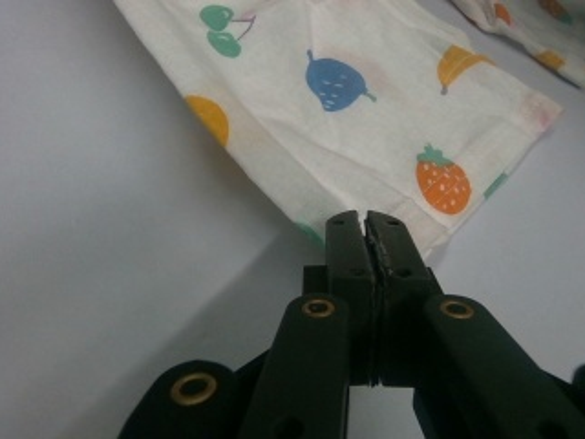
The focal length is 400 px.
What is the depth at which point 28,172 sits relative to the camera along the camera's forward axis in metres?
0.12

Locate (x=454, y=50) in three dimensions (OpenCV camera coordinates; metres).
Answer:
(0.079, -0.083, 0.187)

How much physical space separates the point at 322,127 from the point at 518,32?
0.14 metres

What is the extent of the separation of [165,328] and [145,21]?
110mm

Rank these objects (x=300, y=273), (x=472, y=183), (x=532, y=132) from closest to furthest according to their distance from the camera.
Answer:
(x=300, y=273) < (x=472, y=183) < (x=532, y=132)

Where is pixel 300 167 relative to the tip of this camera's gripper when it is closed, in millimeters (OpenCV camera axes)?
(-17, -24, 13)

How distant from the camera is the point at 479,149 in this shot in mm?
160

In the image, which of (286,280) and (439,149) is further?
(439,149)

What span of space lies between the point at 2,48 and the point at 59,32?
19 mm

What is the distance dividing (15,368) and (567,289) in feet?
0.57

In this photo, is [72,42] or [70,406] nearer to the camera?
[70,406]

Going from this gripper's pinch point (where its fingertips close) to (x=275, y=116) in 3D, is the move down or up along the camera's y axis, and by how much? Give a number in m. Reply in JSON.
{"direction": "up", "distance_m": 0.044}

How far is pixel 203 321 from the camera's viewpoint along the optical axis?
0.369 feet

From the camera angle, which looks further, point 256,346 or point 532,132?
point 532,132

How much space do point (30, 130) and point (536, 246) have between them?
0.18m

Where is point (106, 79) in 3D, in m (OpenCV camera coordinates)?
(-0.065, -0.049, 0.145)

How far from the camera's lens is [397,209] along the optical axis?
12.5 cm

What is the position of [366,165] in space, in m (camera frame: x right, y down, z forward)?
(0.026, -0.019, 0.137)

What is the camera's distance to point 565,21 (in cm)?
23.0

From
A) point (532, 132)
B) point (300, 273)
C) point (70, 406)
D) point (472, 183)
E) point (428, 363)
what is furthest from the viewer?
point (532, 132)

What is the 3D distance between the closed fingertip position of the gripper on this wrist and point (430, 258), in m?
0.03

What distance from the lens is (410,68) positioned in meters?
0.18

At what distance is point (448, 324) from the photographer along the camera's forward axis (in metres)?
0.07

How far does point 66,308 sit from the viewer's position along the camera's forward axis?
0.355 feet

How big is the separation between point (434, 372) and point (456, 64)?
0.532 ft

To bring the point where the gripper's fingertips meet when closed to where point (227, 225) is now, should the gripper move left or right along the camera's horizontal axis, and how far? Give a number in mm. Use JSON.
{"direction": "left", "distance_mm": 40}

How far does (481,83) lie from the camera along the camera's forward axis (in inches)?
7.05
